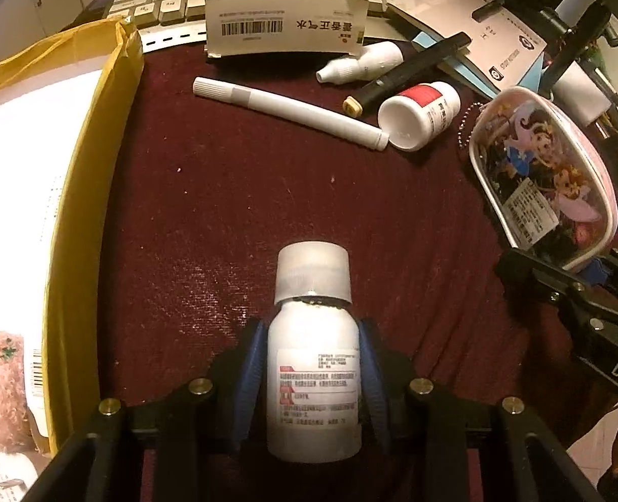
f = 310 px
How much extra depth does the white marker at (x=291, y=112) have over the white medicine bottle at (x=314, y=359), in inches? Format: JSON -> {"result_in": 2.7}
how far is the white marker at (x=291, y=112) from the white medicine bottle at (x=314, y=359) in real life
(in inches) Format: JSON -> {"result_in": 5.3}
When you look at this picture and think about how far things are from the camera, which would you say is nearer, the pink cartoon-printed pouch at (x=546, y=178) or the small white dropper tube at (x=359, y=62)? Format: JSON -> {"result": "pink cartoon-printed pouch"}
Give me the direct distance from the red label at (x=420, y=95) to point (x=126, y=301). (in inches) Format: JSON -> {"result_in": 7.3}
Distance to the black pen at (x=407, y=72) exceeds distance to the long white carton at (x=287, y=23) by how much, in inches? Format: JSON -> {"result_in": 1.1}
What distance separates point (x=126, y=301) from the camera, in inches? Format: JSON -> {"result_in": 4.9}
Compared with the red label at (x=420, y=95), is the yellow-lined box at (x=100, y=148) closer to the camera? Format: JSON -> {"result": true}
Tell me how far into the scene point (x=116, y=255) sits, measured from the camera. (in inches) Format: JSON -> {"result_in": 5.1}
